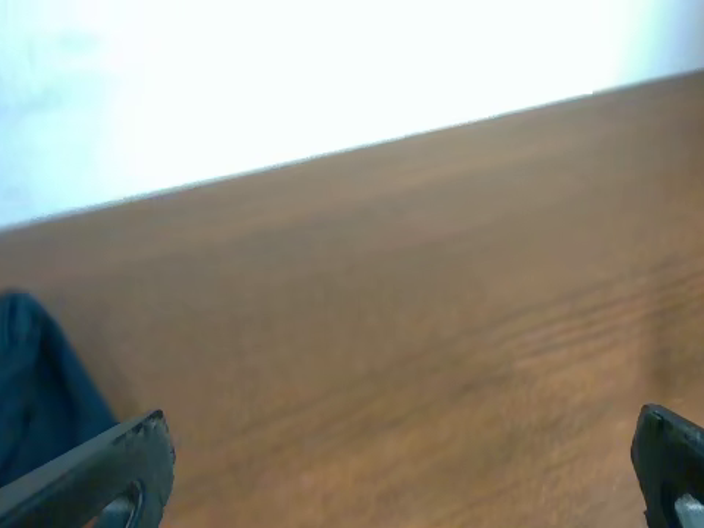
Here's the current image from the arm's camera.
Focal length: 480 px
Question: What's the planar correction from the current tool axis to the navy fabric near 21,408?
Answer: The gripper should go 21.7 centimetres left and 11.7 centimetres down.

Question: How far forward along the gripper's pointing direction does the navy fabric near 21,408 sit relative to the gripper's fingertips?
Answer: 13.1 centimetres ahead.

